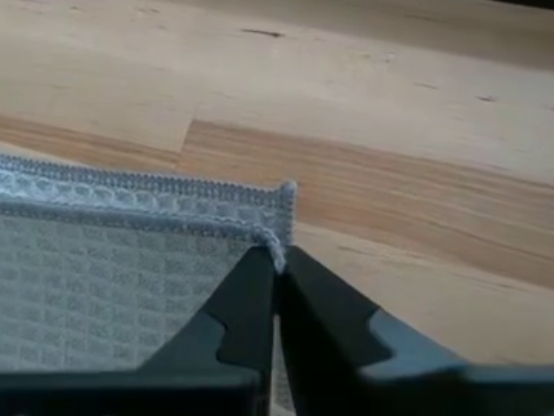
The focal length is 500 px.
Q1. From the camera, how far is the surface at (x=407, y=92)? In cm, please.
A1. 18 cm

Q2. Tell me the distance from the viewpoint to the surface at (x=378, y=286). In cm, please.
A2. 16 cm

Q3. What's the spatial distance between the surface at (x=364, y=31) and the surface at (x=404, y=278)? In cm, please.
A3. 9 cm

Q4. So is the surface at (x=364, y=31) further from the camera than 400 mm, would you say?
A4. no

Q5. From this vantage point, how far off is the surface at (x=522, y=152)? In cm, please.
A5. 17 cm

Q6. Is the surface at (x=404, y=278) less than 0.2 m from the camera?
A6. yes

